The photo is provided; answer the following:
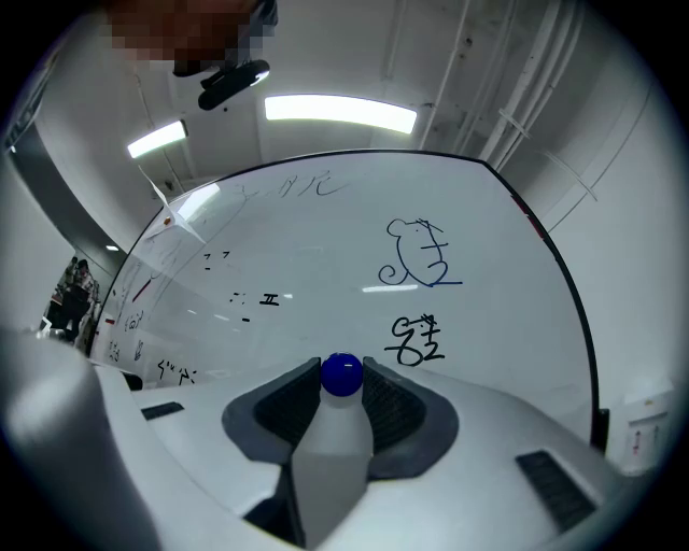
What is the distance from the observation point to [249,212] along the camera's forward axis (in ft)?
0.85

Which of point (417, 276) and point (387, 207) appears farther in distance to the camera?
point (387, 207)

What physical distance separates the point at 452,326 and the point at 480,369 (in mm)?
47

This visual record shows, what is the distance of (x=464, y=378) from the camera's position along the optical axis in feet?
0.34

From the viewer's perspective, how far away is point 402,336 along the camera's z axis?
0.13m

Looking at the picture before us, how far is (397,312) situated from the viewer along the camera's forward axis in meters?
0.14

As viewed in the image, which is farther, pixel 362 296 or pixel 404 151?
pixel 404 151

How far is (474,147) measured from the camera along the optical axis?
1280mm

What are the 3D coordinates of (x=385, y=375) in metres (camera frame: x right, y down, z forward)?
(0.022, 0.051, 0.075)

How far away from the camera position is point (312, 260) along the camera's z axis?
0.603ft

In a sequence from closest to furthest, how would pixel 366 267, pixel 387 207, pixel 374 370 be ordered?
pixel 374 370 → pixel 366 267 → pixel 387 207

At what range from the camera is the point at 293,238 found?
208 millimetres

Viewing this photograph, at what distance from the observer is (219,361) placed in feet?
0.44

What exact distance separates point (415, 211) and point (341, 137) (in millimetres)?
2080

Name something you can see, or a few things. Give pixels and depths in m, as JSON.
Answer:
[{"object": "blue magnet", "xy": [341, 373], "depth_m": 0.103}]

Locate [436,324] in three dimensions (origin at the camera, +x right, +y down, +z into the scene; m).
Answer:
(0.083, 0.043, 0.132)

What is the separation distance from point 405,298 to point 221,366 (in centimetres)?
19.8

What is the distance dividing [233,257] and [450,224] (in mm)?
306
